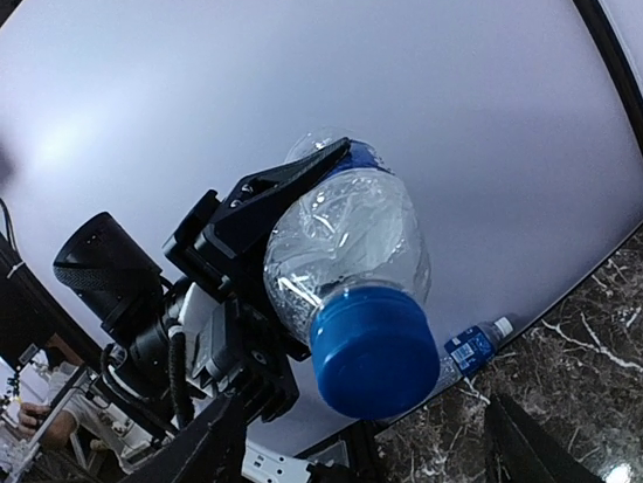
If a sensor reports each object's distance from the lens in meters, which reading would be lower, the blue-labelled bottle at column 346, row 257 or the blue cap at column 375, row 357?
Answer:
the blue cap
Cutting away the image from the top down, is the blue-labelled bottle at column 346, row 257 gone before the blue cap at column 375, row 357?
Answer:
yes
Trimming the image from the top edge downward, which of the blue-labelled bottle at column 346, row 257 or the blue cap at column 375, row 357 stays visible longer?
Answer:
the blue cap
